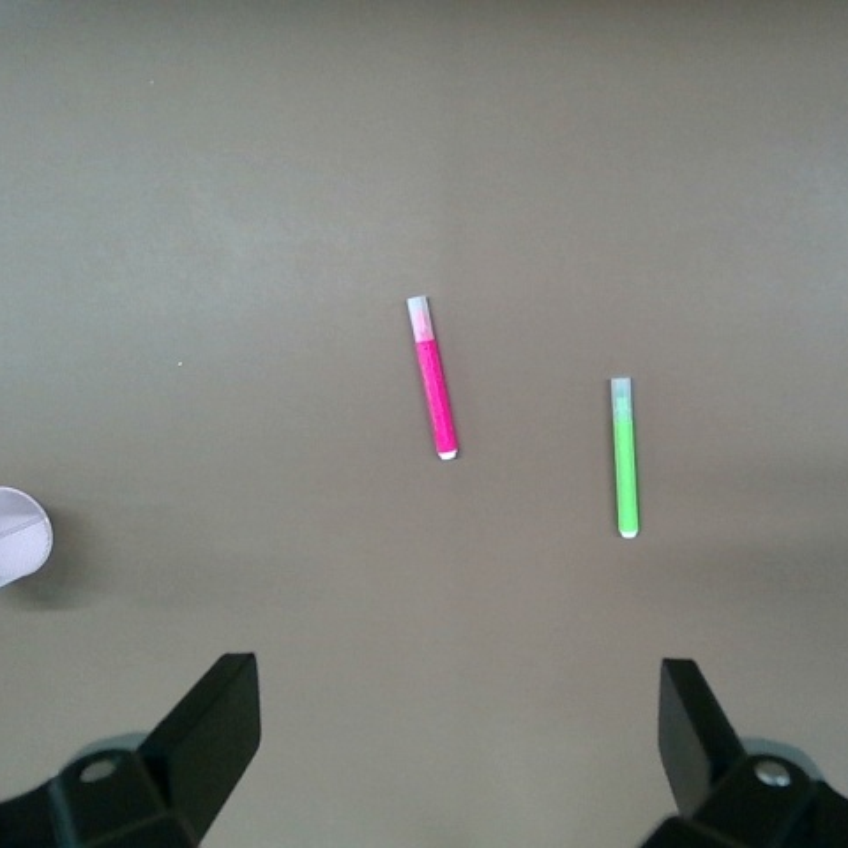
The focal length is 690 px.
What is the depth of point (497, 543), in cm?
58.0
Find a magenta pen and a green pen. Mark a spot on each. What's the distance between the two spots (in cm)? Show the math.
Magenta pen: pixel (419, 304), depth ≈ 55.0 cm
Green pen: pixel (622, 384), depth ≈ 55.5 cm
Offset across the image ≈ 17.6 cm
Depth offset = 55.5 - 55.0 = 0.5 cm
Total distance = sqrt(offset across the image^2 + depth offset^2) = sqrt(17.6^2 + 0.5^2) = 17.6 cm
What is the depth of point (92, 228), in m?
0.55
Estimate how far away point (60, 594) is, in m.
0.60
